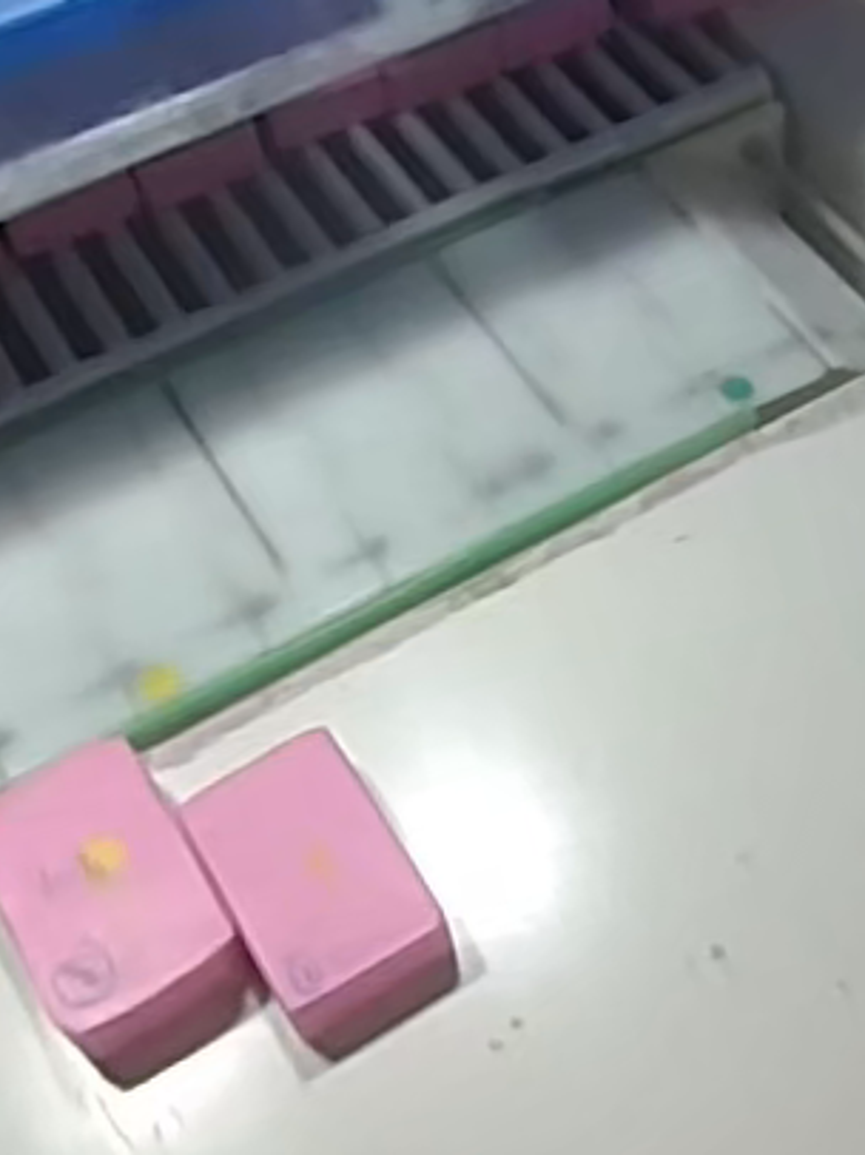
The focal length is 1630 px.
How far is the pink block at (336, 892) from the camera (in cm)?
40.5
